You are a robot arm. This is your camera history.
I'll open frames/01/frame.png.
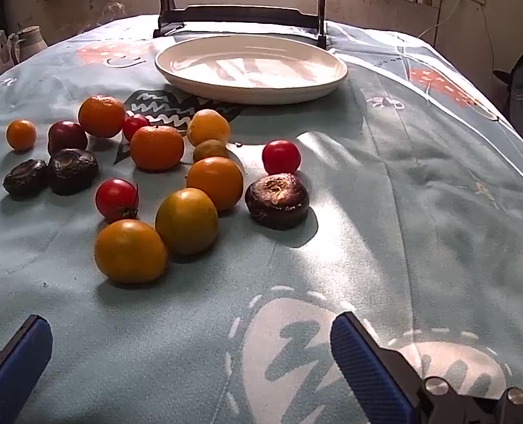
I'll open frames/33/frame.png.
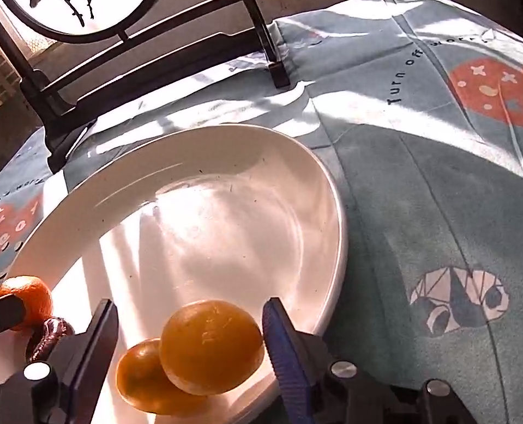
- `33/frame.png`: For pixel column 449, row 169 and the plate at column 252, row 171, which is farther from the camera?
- I'd go with the plate at column 252, row 171.
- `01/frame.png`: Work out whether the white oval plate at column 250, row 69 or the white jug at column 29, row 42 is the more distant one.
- Probably the white jug.
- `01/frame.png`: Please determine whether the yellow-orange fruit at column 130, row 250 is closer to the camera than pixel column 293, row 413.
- no
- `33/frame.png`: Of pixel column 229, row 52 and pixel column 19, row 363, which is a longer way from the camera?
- The farther one is pixel column 229, row 52.
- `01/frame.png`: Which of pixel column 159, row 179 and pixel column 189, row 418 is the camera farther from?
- It's pixel column 159, row 179.
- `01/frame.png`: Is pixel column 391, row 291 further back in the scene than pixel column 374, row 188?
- no
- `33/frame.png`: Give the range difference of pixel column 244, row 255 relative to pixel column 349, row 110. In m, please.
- Looks like -0.061 m.
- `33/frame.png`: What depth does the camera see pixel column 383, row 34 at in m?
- 0.348 m, roughly.
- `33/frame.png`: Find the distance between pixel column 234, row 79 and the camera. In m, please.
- Pixel column 234, row 79 sits about 0.401 m away.
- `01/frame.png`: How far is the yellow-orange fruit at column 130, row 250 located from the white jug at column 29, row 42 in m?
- Looks like 1.216 m.
